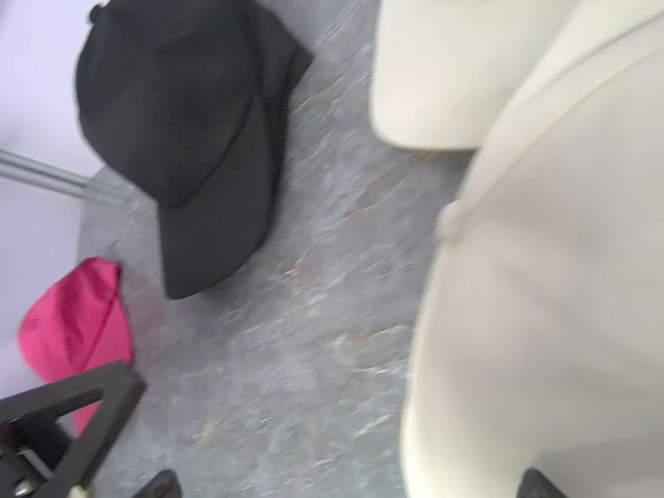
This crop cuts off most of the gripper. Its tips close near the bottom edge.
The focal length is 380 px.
Along where the gripper points, the separation between its tips and the black fabric baseball cap located at (191,65) is 0.236 metres.
With respect to the gripper tips, the lateral displacement of the black fabric baseball cap located at (191,65) is 0.109 metres to the left.
The vertical component of the black fabric baseball cap located at (191,65)'s offset from the gripper axis, in the wrist image, is 0.093 metres up.
